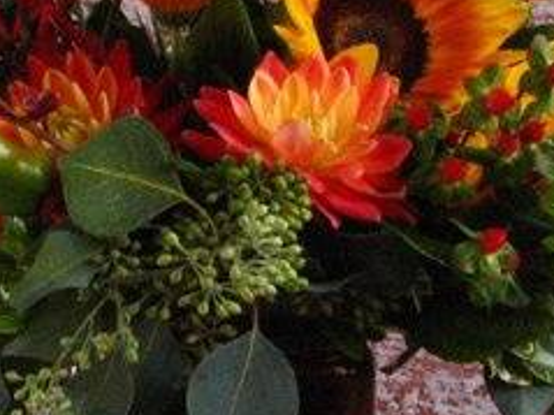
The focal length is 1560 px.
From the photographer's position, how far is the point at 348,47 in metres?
0.60

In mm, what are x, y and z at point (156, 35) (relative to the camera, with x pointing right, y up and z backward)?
(-50, 72, -649)

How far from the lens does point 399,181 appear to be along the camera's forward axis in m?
0.58

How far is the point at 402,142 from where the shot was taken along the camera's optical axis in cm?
56

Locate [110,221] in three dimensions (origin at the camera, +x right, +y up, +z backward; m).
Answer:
(-0.06, 0.00, -0.53)

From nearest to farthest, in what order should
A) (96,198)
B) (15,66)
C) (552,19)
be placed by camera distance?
1. (96,198)
2. (15,66)
3. (552,19)

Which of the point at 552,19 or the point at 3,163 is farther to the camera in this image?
the point at 552,19

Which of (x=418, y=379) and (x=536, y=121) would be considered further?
(x=418, y=379)

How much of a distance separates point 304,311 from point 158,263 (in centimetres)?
9

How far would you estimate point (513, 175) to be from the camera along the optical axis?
57cm

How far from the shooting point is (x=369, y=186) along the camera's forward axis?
1.84ft

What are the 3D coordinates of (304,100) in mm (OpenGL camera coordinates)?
(10, 37, -545)

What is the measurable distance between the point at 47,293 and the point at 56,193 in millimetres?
48

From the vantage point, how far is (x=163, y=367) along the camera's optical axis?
57cm

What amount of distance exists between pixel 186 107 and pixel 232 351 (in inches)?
3.9

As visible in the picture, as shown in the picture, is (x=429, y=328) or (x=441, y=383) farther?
(x=441, y=383)

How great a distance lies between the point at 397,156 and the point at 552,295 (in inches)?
3.3

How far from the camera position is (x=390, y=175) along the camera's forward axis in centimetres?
58

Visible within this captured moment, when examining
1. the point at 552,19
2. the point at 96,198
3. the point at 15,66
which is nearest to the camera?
the point at 96,198

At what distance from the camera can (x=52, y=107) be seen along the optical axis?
0.53 m

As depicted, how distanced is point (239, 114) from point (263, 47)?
0.09m

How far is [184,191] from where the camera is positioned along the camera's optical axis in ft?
1.83
